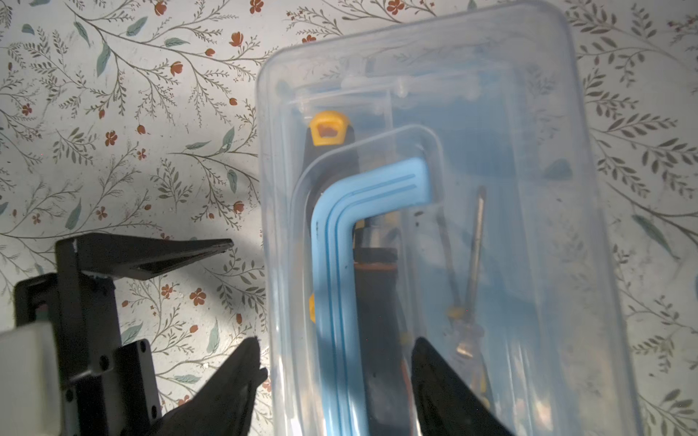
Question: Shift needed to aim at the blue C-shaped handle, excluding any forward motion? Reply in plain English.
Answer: Adjust 2.0 cm to the right and 4.8 cm up.

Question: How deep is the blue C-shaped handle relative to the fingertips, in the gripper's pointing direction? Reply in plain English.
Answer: 3.6 cm more.

